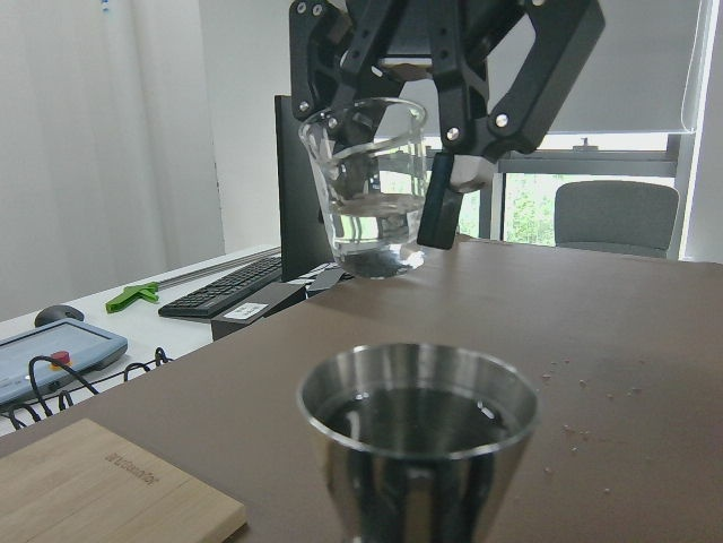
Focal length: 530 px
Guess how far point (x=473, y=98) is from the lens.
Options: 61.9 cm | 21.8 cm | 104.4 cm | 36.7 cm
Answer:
21.8 cm
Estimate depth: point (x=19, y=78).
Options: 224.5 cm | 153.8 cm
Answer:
224.5 cm
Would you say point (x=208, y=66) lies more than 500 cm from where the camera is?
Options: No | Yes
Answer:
No
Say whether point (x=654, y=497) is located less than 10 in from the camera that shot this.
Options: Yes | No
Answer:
No
